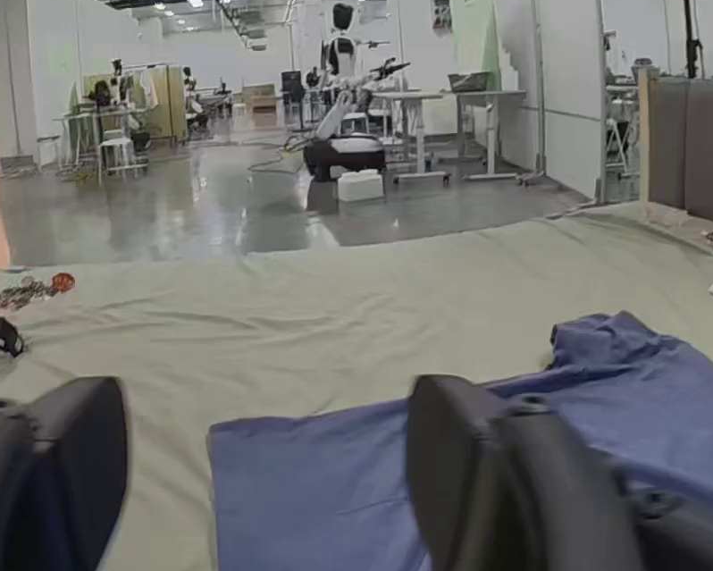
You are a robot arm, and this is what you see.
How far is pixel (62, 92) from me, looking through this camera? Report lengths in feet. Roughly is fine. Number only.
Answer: 20
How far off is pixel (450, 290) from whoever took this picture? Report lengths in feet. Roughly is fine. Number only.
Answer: 3
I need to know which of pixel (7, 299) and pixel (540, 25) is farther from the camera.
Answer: pixel (540, 25)
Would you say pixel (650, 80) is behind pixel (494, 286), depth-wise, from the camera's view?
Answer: Yes.
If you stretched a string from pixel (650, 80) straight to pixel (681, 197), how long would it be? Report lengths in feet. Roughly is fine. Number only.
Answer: 1
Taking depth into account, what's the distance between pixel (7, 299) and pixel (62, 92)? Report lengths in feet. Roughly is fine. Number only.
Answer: 22
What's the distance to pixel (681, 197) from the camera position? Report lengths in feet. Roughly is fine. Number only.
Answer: 4
